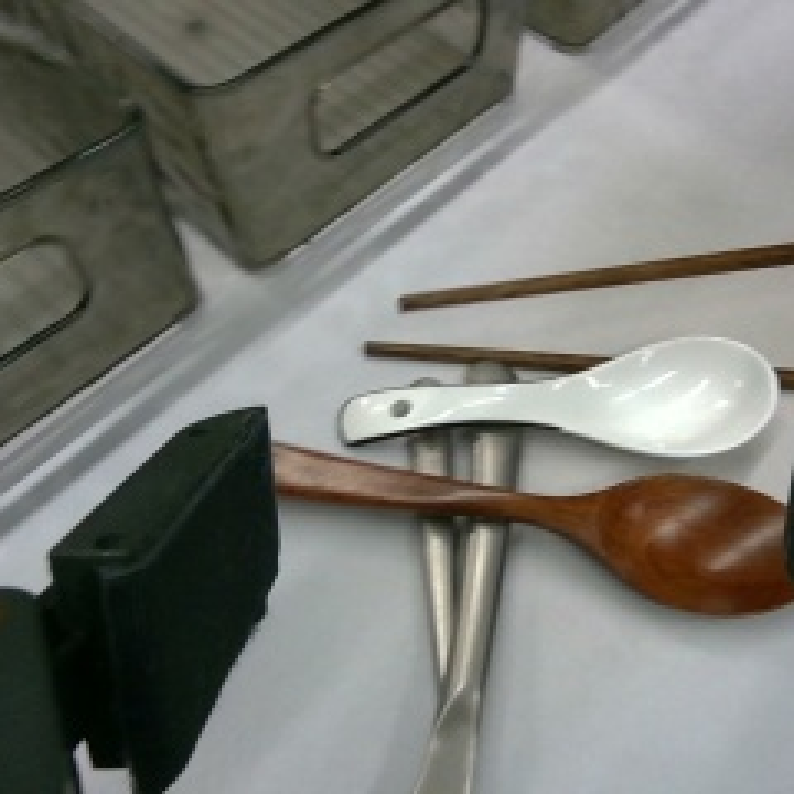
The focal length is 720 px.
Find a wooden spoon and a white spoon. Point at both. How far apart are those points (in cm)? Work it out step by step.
Wooden spoon: pixel (683, 530), depth: about 20.0 cm
White spoon: pixel (679, 401), depth: about 22.7 cm
Gap in the image plane: about 3.6 cm
Depth gap = 22.7 - 20.0 = 2.7 cm
Straight-line distance = sqrt(gap in the image plane^2 + depth gap^2) = sqrt(3.6^2 + 2.7^2) = 4.5 cm
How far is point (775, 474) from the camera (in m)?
0.231
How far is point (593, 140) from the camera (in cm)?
30.4
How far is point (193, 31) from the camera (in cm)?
31.7
